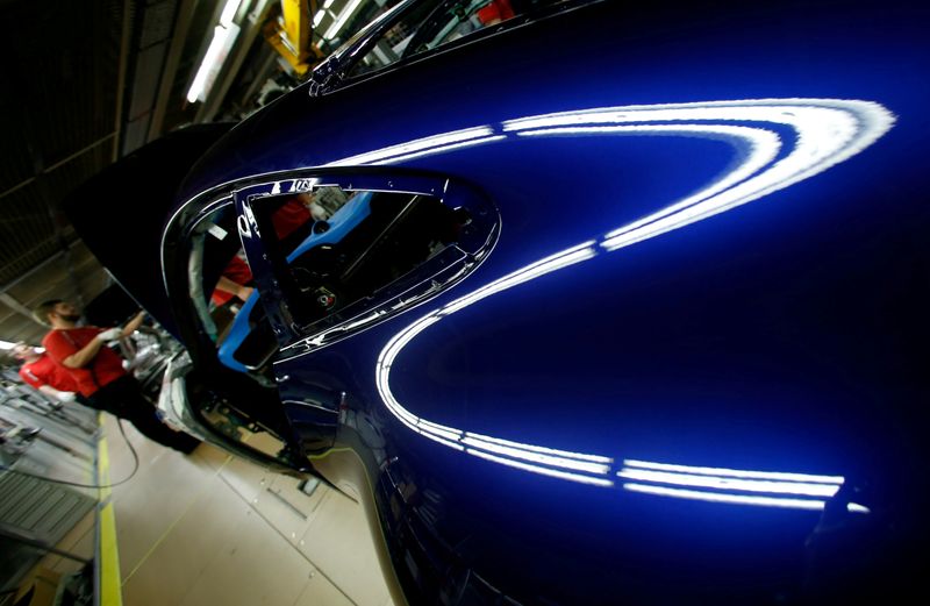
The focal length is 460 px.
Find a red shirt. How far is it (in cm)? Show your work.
Position in the image: (92, 370)
Edges: (50, 332), (115, 379)
Span in pixels = sqrt((115 - 50)^2 + (379 - 332)^2) = 80 px
True span ≈ 59.8 cm
Distance from the camera = focal length * true span / span in pixels = 460 * 59.8 / 80 = 343.9 cm
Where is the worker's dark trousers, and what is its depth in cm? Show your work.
Position in the image: (138, 413)
Edges: (100, 387), (193, 449)
Span in pixels = sqrt((193 - 100)^2 + (449 - 387)^2) = 112 px
True span ≈ 89.3 cm
Distance from the camera = focal length * true span / span in pixels = 460 * 89.3 / 112 = 366.8 cm
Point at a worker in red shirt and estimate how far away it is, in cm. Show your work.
Position in the image: (104, 371)
Edges: (42, 304), (185, 453)
Span in pixels = sqrt((185 - 42)^2 + (453 - 304)^2) = 207 px
True span ≈ 155.8 cm
Distance from the camera = focal length * true span / span in pixels = 460 * 155.8 / 207 = 346.2 cm
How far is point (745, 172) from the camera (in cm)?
92.5
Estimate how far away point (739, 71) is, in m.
0.950
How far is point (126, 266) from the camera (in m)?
1.818
